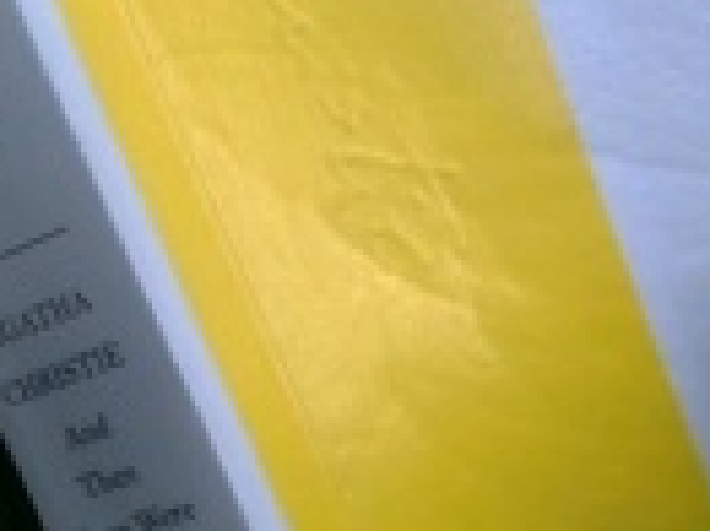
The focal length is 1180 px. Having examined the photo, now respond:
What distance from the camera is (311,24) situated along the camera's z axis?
8.1 centimetres

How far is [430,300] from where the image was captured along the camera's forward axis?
3.33 inches

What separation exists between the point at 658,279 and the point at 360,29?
3.0 cm

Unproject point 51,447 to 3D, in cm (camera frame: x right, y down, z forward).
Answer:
(-1.9, 1.1, 7.5)

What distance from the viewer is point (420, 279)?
0.084 meters

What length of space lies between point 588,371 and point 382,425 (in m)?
0.017

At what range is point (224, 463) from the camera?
0.073 metres

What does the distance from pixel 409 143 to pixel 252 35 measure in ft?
0.045

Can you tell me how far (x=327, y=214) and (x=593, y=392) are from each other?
2.5 centimetres

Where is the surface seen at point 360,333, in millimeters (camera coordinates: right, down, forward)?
(0, 5, 83)

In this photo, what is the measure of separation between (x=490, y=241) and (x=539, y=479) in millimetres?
18

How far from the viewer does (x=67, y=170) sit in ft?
0.229

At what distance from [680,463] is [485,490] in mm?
17

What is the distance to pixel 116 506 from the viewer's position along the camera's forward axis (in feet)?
0.246

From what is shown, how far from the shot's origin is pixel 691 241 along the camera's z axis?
3.61 inches

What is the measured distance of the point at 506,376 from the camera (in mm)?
87

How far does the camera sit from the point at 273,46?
8.0 centimetres

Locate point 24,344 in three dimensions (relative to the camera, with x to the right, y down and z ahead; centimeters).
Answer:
(-2.0, 0.5, 7.4)
